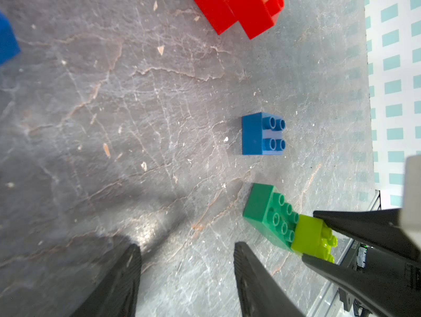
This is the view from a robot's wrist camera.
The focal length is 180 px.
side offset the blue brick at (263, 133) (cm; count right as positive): 6
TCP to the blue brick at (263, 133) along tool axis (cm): 7
